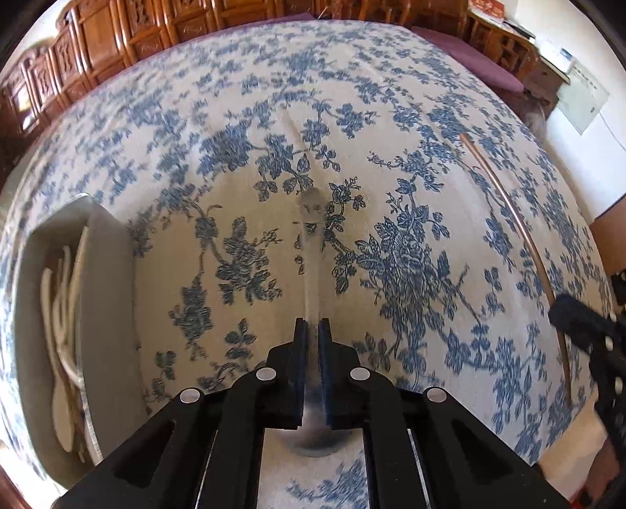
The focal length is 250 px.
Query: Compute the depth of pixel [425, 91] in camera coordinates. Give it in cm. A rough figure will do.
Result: 24
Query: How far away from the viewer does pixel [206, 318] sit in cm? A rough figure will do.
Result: 13
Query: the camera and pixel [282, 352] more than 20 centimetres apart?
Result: no
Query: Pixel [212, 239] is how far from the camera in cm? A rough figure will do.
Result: 15
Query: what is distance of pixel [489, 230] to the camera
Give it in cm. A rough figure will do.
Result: 16
